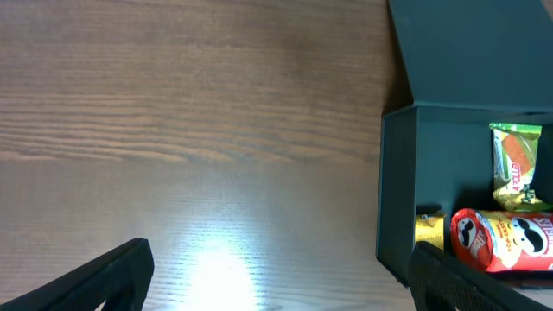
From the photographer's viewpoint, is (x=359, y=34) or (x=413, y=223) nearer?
(x=413, y=223)

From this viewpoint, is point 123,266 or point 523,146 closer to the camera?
point 123,266

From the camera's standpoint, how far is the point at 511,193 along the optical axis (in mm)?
329

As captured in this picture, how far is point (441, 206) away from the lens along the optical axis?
353 millimetres

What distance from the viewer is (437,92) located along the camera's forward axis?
0.908ft

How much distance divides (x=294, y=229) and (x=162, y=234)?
16.2 centimetres

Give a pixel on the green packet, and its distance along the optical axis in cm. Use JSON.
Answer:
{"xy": [516, 164], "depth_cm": 33.1}

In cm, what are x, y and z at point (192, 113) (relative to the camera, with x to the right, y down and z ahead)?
(-10.7, -5.3, 34.6)

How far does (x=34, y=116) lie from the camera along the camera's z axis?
340mm

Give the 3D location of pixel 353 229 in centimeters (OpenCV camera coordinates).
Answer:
(9.5, 9.2, 35.3)

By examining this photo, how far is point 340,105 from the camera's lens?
35.2cm

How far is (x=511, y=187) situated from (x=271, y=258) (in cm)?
30.0

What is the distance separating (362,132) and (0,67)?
45.1 cm

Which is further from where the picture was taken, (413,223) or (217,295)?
(217,295)

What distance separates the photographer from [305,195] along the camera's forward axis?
1.152 ft

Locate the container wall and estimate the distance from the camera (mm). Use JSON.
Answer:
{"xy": [397, 173], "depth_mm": 302}

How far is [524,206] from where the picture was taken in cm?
32.7

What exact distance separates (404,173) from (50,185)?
0.413m

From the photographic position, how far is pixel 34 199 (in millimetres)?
340

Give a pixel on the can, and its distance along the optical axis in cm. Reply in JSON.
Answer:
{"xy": [506, 240], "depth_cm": 28.8}
